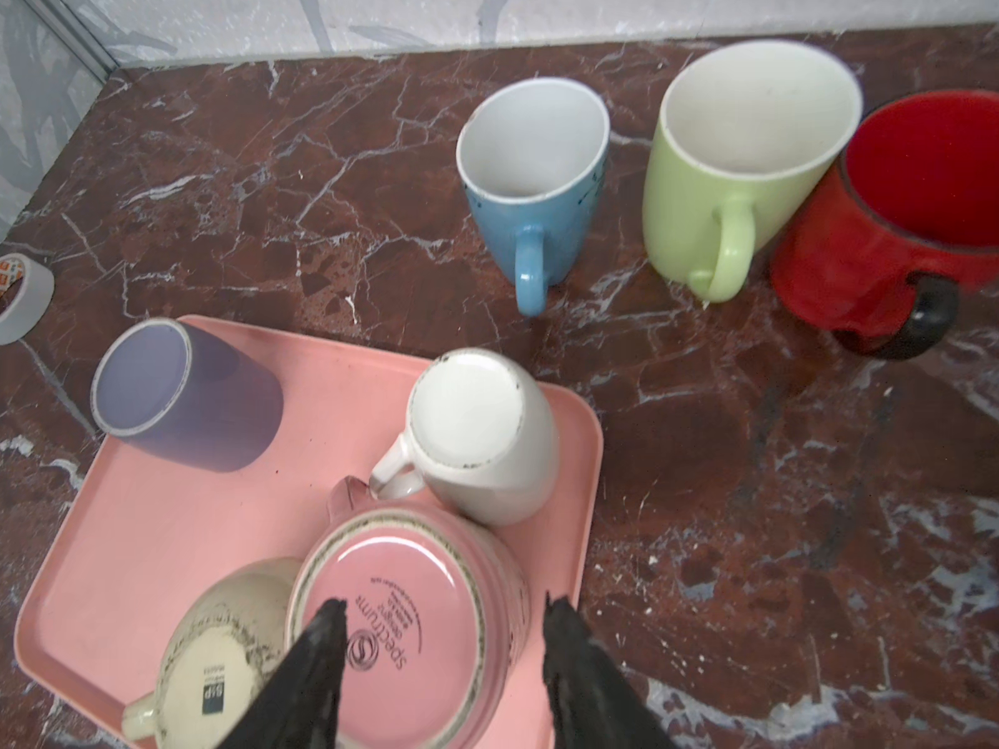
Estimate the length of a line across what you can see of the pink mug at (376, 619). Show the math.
Actual span: about 8.4 cm
Opposite edges: (294, 581), (506, 679)
Span in pixels = sqrt((506 - 294)^2 + (679 - 581)^2) = 234 px
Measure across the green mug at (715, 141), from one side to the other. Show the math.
Actual span: about 8.4 cm
Opposite edges: (661, 102), (801, 205)
Span in pixels = sqrt((801 - 661)^2 + (205 - 102)^2) = 174 px
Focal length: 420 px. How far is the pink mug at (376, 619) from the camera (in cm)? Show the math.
Depth = focal length * actual span / span in pixels = 420 * 8.4 / 234 = 15.1 cm
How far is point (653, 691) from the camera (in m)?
0.22
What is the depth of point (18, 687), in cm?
30.9
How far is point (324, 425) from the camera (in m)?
0.32
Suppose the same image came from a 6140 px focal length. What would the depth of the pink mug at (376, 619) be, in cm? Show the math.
Depth = focal length * actual span / span in pixels = 6140 * 8.4 / 234 = 220.4 cm
